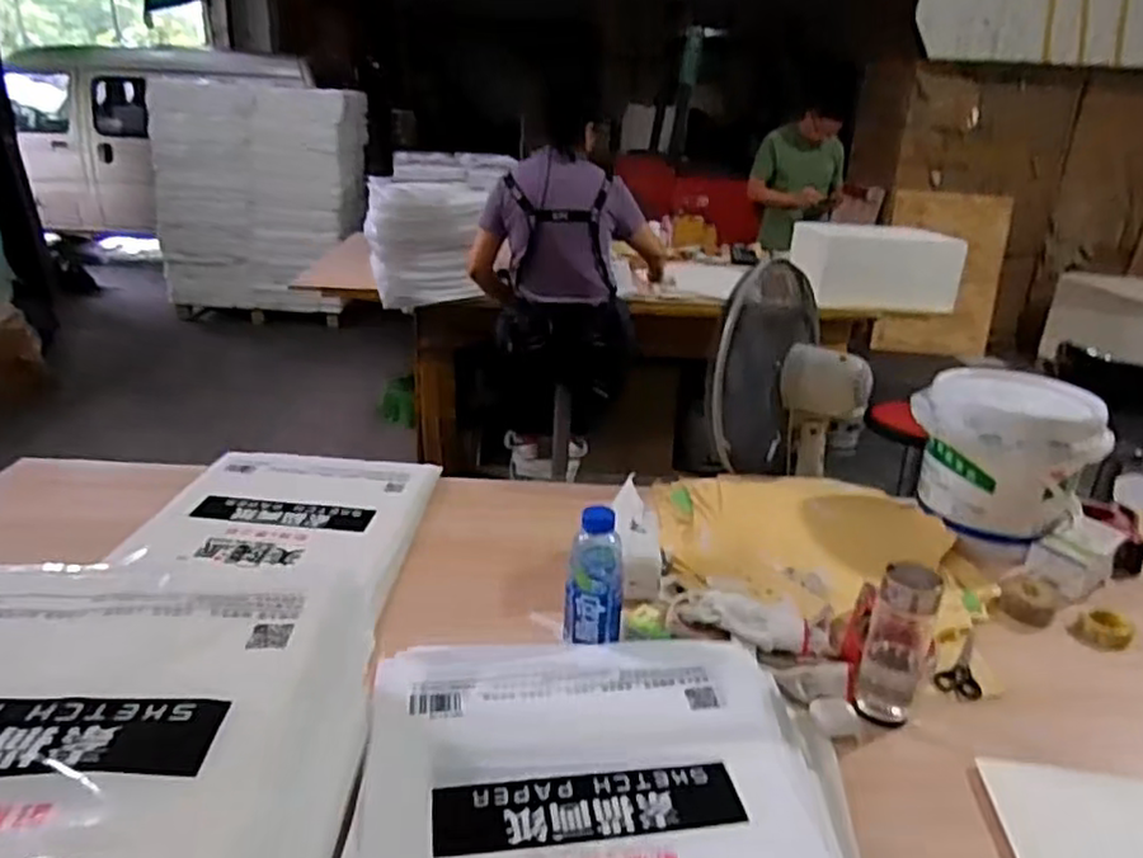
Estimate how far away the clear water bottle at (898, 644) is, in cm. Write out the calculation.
Edges: (917, 563), (876, 724)
Real span across the line of sight ~ 18.9 cm
Span in pixels = sqrt((917 - 876)**2 + (724 - 563)**2) = 166 px
Focal length ~ 780 px
Distance = focal length * real span / span in pixels = 780 * 18.9 / 166 = 88.8 cm
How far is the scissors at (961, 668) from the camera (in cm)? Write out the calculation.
Edges: (971, 630), (971, 700)
Real span across the line of sight ~ 9.0 cm
Span in pixels = 700 - 630 = 70 px
Distance = focal length * real span / span in pixels = 780 * 9.0 / 70 = 100.3 cm
